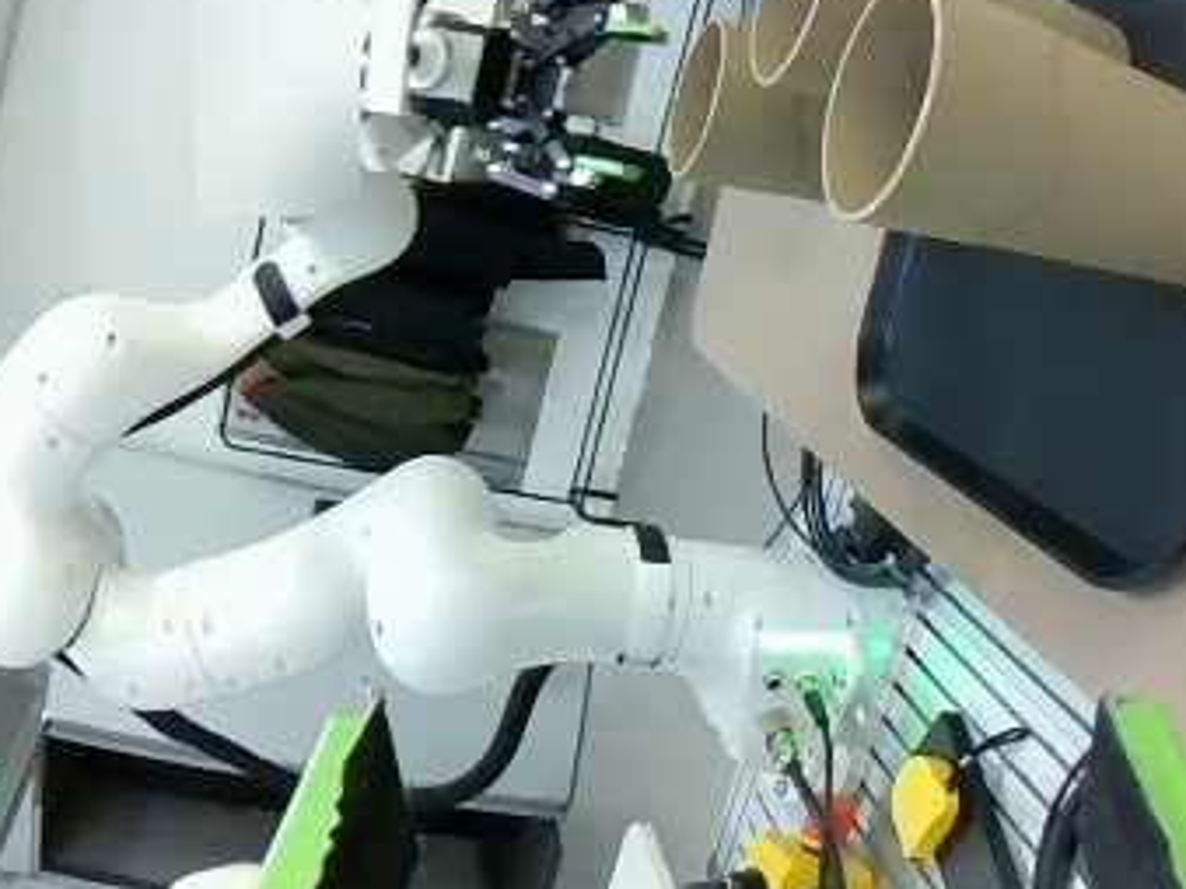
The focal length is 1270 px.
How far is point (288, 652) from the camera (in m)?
0.94
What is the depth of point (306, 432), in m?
3.90
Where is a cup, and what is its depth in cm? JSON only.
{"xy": [981, 127], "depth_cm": 38.2}
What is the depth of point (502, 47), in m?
0.84
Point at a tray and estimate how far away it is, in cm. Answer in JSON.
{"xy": [1093, 428], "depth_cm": 53.2}
